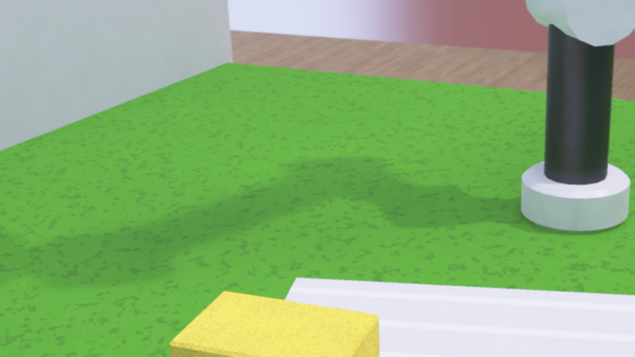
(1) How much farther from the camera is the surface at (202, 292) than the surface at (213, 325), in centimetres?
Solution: 12.1 cm.
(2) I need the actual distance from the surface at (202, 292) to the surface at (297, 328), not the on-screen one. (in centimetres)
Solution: 14.7 cm.
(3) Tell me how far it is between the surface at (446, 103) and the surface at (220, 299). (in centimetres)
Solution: 57.4 cm.
